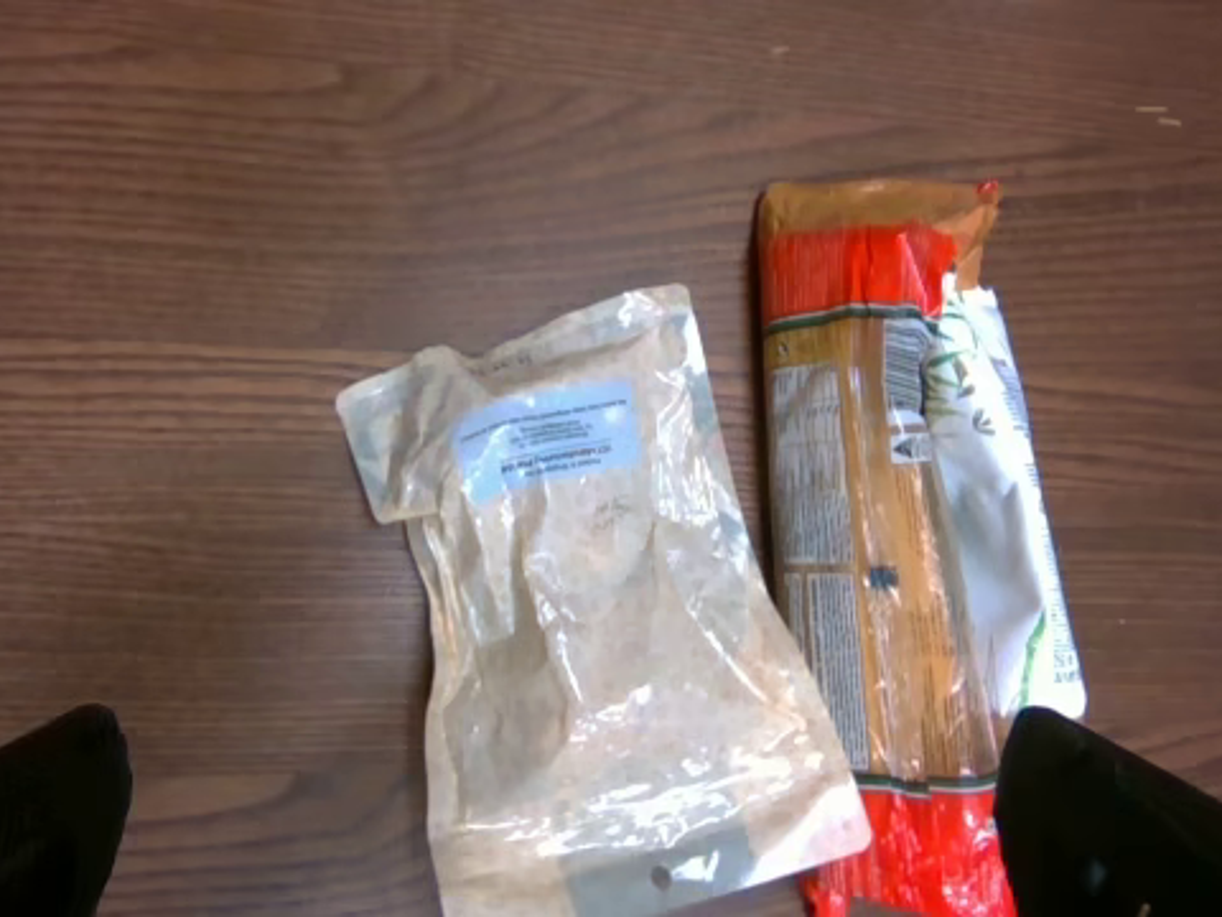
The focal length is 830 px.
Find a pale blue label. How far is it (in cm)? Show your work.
Pixel: (548, 434)
Edge pixels: (459, 458), (635, 416)
Size in pixels = sqrt((635 - 459)**2 + (458 - 416)**2) = 181 px
Real size ~ 7.2 cm
Distance = focal length * real size / size in pixels = 830 * 7.2 / 181 = 33.0 cm
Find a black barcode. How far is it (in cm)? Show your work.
Pixel: (905, 329)
Edge pixels: (907, 319), (907, 411)
Size in pixels = 411 - 319 = 92 px
Real size ~ 3.5 cm
Distance = focal length * real size / size in pixels = 830 * 3.5 / 92 = 31.6 cm
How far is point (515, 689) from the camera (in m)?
0.30
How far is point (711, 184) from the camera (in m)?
0.37
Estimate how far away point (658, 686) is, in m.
0.30
